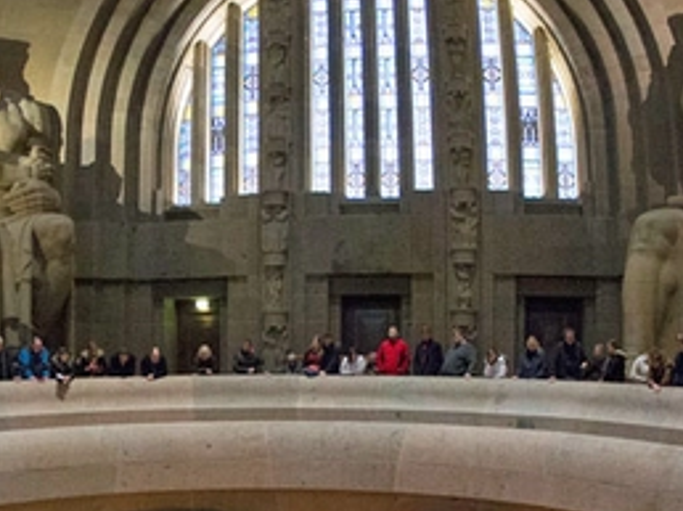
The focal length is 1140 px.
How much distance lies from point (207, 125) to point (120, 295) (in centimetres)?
329

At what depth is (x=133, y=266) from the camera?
17918 millimetres

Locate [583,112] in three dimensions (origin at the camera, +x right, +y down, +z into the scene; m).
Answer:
(3.75, -2.19, 18.60)

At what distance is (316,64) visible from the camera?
1887 cm

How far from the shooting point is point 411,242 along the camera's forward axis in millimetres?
17885

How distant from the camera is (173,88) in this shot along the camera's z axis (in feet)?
62.7

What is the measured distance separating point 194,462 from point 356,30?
8.65 metres

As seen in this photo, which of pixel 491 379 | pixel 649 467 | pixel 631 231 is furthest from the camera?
pixel 631 231

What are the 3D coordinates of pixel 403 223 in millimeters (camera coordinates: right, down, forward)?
(940, -471, 17904)

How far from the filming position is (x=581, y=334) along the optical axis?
1814 centimetres

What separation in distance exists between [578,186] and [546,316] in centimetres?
215

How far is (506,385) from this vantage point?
13415 mm

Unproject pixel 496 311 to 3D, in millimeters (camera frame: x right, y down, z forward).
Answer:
(2363, 874, 17831)

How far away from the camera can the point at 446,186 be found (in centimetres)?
1788

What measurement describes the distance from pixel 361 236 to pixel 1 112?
5702 millimetres

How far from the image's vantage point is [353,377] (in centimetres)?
1411

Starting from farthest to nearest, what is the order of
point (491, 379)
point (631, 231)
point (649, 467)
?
point (631, 231) > point (491, 379) > point (649, 467)

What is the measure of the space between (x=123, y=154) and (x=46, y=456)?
7.02 m

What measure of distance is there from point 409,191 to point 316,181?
155 cm

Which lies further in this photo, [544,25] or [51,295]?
[544,25]

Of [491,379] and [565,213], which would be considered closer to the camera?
[491,379]

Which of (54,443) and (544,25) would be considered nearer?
(54,443)

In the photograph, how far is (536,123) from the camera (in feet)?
62.1
